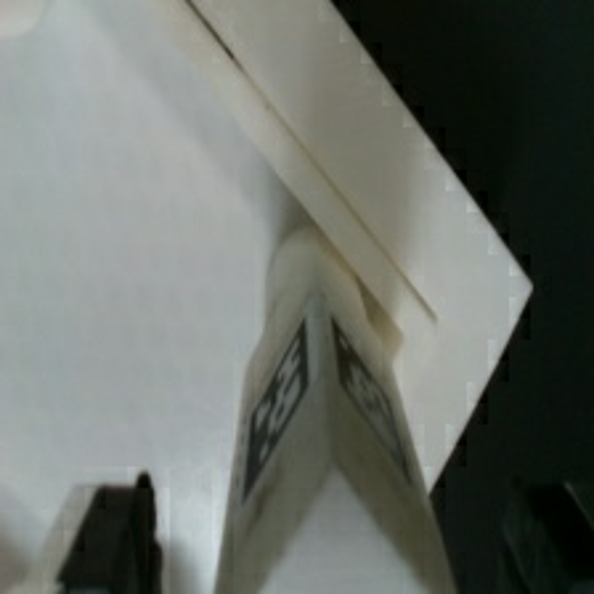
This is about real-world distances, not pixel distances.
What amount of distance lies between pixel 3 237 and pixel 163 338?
56mm

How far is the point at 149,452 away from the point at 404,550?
4.78 inches

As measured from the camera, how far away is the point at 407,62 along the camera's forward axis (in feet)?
0.45

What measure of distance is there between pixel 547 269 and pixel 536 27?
0.157ft

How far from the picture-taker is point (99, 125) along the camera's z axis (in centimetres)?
13.7

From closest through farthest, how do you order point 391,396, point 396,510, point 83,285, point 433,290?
point 396,510 → point 391,396 → point 433,290 → point 83,285

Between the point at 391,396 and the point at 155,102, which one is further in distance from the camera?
the point at 155,102

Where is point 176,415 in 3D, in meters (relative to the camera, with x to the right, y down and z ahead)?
(-0.047, 0.026, 0.158)

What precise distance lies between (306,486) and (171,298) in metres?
0.10

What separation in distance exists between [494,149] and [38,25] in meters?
0.15

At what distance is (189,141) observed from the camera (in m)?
0.14

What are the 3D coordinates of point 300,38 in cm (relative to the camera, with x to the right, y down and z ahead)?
(0.0, -3.7, 10.8)

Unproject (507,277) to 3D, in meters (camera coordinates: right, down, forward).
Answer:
(0.060, -0.002, 0.123)

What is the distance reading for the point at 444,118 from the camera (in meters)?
0.14

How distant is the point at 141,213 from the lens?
14.3 centimetres

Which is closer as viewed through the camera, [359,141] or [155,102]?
[359,141]

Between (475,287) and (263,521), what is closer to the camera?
(263,521)

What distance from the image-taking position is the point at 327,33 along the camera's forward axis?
0.11m

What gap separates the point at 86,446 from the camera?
0.524 feet

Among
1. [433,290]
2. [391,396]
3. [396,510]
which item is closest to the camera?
[396,510]

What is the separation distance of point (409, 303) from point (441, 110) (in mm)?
42

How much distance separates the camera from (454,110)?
0.459ft

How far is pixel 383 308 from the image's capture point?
124 mm
